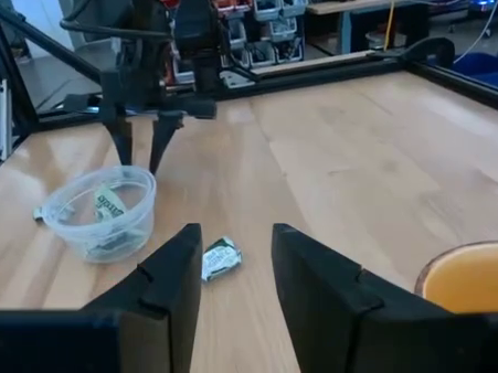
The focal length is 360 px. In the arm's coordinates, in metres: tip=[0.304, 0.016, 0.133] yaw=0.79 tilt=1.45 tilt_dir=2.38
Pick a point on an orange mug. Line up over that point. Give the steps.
Orange mug: at (489, 277)
Going straight down, the gripper lands: below the picture
Error right in the picture ≈ 0.097 m
Error up in the picture ≈ 0.017 m
Picture right, in the arm's axes = (cos(yaw), sin(yaw)) = (cos(0.79), sin(0.79)) = (0.704, 0.710)
Picture up, in the arm's axes = (-sin(yaw), cos(yaw)) = (-0.710, 0.704)
Move = error right × picture right + error up × picture up = 0.097 × (0.704, 0.710) + 0.017 × (-0.710, 0.704) = (0.056, 0.081) m
Goal = tip + move = (0.304, 0.016) + (0.056, 0.081) = (0.360, 0.097) m
Length of the move = √(0.056² + 0.081²) = 0.098 m
Lined up already (within 0.02 m)? 0.098 ≥ 0.02, so no
